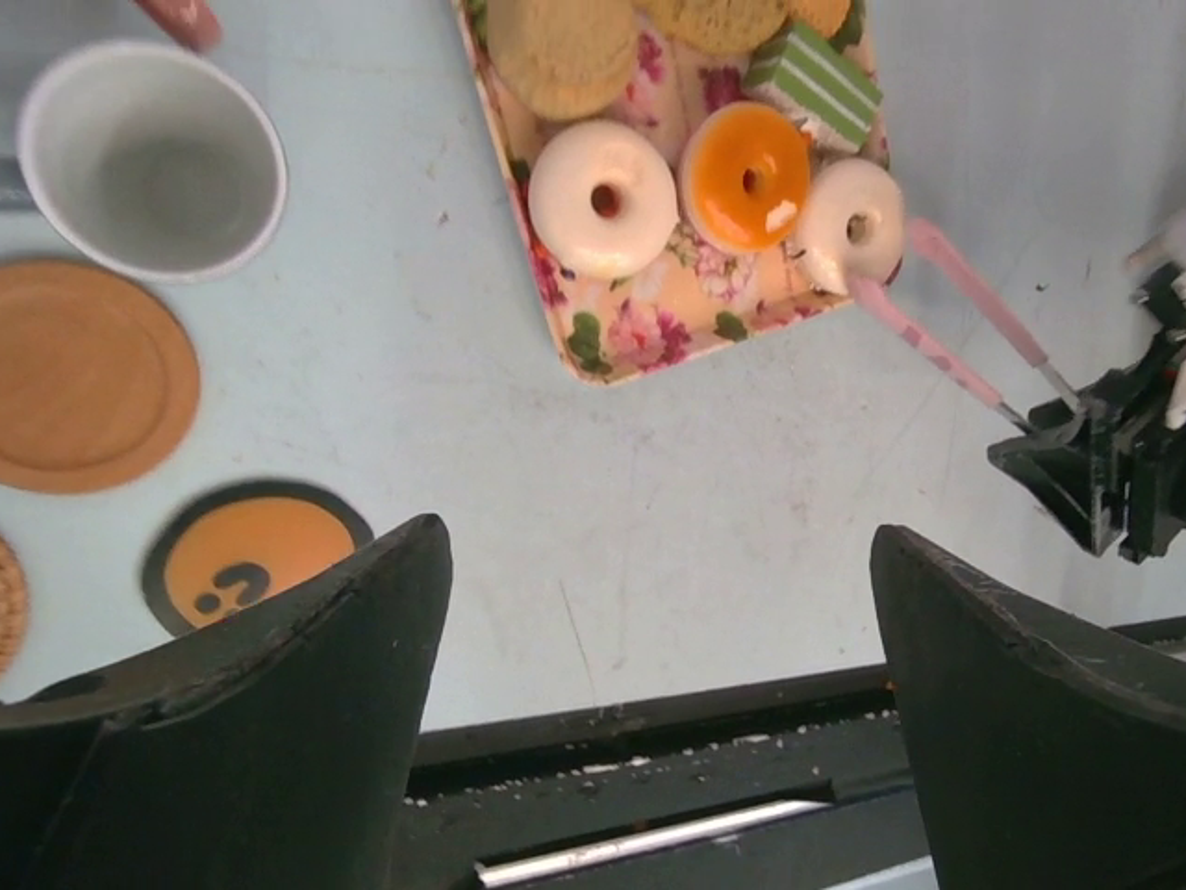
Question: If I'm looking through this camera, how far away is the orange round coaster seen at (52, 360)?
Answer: 298 mm.

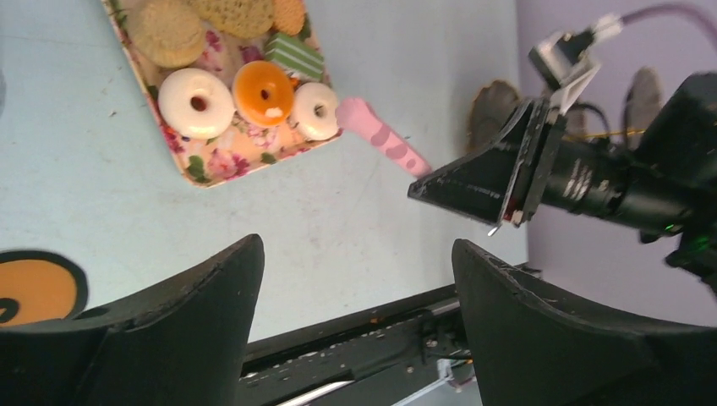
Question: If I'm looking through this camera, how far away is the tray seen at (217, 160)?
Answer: 391 mm.

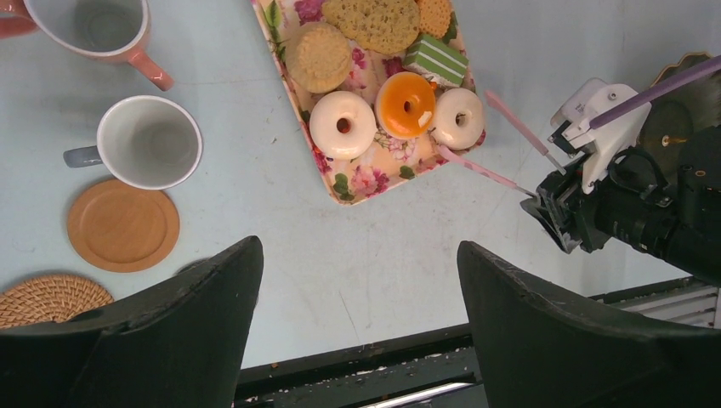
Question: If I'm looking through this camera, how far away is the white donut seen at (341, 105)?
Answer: 362 mm.

